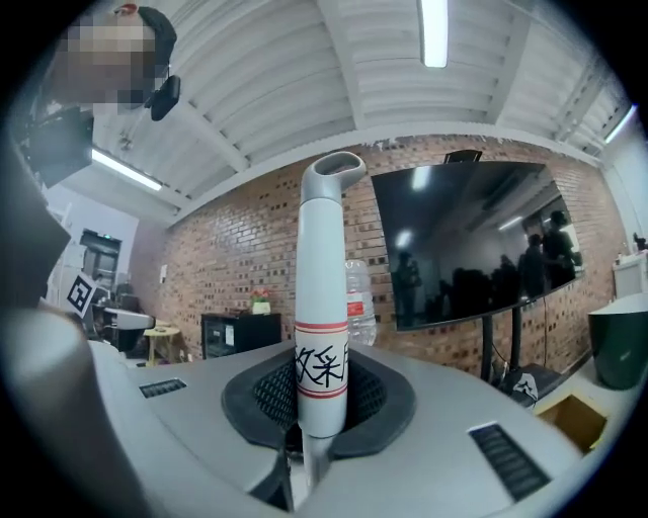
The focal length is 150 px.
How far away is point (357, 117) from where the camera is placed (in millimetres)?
1227

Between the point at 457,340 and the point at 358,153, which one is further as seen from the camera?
the point at 358,153

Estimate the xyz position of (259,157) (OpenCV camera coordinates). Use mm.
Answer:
(-882, -1419, 1836)

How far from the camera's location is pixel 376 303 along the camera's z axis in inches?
37.31

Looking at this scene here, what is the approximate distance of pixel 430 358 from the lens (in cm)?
75.4

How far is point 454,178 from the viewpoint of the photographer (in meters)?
0.57

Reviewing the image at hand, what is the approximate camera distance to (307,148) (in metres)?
1.48

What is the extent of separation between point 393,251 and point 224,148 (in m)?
2.19

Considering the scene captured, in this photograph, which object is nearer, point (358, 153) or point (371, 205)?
point (371, 205)

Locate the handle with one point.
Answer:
(322, 303)

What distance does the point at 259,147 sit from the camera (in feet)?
5.50

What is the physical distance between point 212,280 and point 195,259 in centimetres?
53.6

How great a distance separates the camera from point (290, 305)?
1.13 m

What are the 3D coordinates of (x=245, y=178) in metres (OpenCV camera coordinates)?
(-0.976, -1.012, 1.696)

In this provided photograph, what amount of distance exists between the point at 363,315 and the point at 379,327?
384 mm

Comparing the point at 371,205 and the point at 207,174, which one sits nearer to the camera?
the point at 371,205

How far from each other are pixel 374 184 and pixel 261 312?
1.10 meters

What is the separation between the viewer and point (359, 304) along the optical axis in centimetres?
63.8
